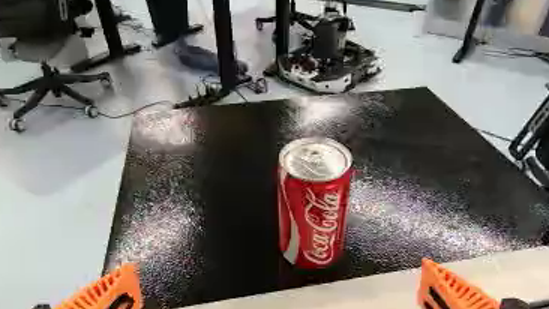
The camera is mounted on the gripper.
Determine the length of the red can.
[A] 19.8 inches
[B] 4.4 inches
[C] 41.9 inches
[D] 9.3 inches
[B] 4.4 inches
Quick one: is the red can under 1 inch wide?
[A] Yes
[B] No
[B] No
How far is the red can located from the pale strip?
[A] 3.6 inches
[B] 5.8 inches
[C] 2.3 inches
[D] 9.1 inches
[A] 3.6 inches
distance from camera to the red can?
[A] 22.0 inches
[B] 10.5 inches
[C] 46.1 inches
[B] 10.5 inches
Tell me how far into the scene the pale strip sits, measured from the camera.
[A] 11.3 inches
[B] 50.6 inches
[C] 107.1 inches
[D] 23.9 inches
[A] 11.3 inches
